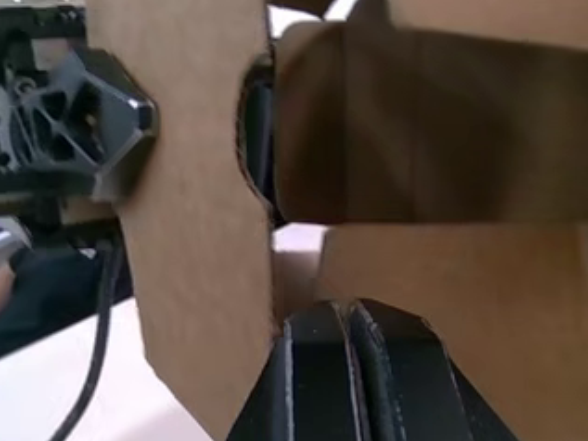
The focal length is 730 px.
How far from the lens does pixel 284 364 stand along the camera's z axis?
7.5 cm

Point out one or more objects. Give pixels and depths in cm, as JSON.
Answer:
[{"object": "box wall", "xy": [175, 141], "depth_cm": 11.8}]

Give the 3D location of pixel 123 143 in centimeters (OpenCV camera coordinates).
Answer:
(-3.0, -1.3, 12.9)

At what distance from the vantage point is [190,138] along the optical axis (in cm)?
11.1

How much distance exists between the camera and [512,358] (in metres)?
0.113

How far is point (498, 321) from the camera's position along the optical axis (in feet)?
0.370

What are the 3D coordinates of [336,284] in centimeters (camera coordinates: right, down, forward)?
(0.6, 0.9, 10.3)

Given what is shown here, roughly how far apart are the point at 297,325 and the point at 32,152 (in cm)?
10.3

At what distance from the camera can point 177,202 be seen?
0.121m

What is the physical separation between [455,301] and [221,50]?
5.0cm

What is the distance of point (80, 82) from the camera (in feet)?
0.453

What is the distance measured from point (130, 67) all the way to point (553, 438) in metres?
0.096

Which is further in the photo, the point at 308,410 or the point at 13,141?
the point at 13,141

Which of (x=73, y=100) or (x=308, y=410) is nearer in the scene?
(x=308, y=410)

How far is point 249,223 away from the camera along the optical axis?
0.098 metres

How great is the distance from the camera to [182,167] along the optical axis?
0.380 ft

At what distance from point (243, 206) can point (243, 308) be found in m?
0.015
